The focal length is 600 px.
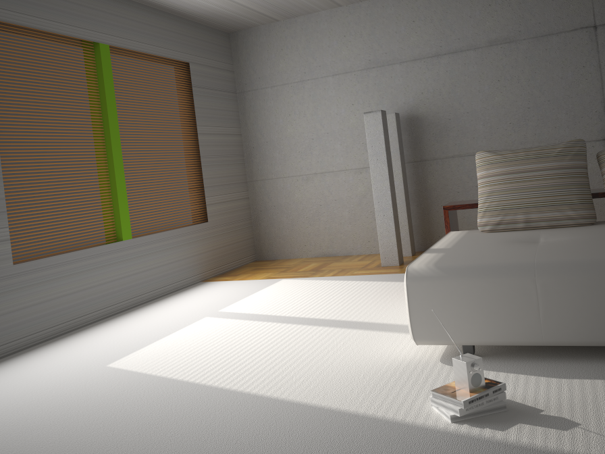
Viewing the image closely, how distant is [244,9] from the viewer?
273 inches

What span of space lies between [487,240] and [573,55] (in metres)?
3.53

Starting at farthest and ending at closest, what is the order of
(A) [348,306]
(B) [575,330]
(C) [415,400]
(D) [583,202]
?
(A) [348,306], (D) [583,202], (B) [575,330], (C) [415,400]

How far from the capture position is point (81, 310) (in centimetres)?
529

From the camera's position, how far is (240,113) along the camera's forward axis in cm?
807

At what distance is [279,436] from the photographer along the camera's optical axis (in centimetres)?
263

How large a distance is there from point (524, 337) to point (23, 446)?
2.48m

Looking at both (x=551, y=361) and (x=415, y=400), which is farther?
(x=551, y=361)

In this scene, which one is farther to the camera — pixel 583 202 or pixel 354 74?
pixel 354 74

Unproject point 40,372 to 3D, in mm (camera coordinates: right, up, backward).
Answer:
(-1739, -959, -4052)

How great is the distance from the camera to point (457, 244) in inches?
157

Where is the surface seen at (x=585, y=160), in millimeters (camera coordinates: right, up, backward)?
(2048, 483, -4302)

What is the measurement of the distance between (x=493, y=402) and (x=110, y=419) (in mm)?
1839

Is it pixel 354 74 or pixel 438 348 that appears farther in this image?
pixel 354 74

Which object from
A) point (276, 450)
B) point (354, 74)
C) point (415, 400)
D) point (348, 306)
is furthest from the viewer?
point (354, 74)

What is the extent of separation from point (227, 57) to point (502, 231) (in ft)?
16.1

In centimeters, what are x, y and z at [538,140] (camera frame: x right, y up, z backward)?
(265, 96, -663)

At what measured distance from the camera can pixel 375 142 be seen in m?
6.40

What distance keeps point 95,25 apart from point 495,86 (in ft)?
14.3

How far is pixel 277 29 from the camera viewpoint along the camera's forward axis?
7.70 metres

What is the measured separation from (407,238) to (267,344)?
335 centimetres

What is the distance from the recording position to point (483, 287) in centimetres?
316

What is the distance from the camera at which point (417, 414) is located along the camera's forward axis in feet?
8.80
